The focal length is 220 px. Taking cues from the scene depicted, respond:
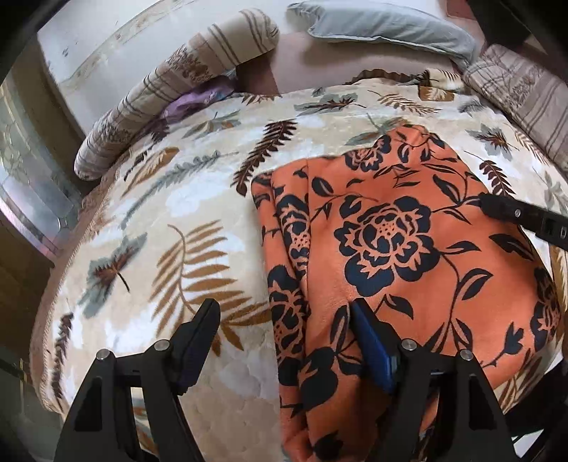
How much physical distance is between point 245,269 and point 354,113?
0.355 meters

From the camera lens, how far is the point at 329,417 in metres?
0.062

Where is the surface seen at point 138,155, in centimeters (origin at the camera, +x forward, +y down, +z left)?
(47.6, -24.9, 40.7)

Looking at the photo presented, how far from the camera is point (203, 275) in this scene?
0.664 feet

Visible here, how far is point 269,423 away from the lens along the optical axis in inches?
4.50

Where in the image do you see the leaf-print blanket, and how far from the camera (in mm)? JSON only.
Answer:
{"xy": [170, 220], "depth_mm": 268}

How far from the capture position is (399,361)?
6.4cm

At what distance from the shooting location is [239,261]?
20.5 centimetres

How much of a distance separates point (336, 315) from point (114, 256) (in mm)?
321

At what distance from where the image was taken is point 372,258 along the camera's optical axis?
0.403ft

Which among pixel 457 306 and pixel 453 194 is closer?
pixel 457 306

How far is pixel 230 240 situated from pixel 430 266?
183 millimetres

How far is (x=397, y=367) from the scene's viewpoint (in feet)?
0.205

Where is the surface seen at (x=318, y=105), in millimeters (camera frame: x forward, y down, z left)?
(407, -306, -78)

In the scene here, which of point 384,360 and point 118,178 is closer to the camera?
point 384,360

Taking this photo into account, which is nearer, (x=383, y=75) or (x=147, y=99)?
(x=147, y=99)

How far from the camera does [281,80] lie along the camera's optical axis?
47.6cm

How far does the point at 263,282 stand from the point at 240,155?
236 mm
